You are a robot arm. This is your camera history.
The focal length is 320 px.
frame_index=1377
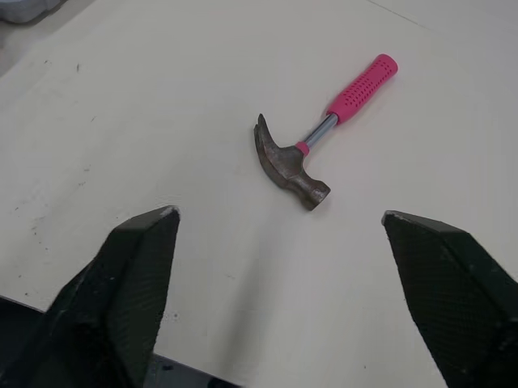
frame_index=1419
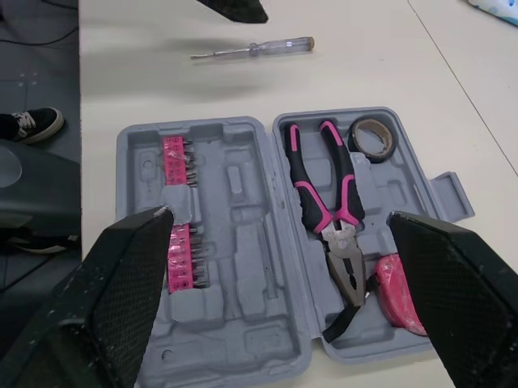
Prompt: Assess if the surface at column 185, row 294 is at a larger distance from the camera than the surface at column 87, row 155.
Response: no

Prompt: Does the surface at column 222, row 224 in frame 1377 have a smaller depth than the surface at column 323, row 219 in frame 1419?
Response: yes

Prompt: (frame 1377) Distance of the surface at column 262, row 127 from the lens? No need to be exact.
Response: 9 inches

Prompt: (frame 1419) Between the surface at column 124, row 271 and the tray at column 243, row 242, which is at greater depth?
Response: the tray at column 243, row 242

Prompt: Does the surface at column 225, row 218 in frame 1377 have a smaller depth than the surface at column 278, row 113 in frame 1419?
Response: yes

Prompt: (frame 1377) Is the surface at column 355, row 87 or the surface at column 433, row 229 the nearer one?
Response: the surface at column 433, row 229

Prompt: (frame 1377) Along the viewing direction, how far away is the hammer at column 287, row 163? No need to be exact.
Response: 8 inches

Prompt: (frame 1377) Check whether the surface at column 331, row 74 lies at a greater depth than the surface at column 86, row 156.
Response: yes

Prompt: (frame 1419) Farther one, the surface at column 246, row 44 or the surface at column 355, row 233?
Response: the surface at column 246, row 44

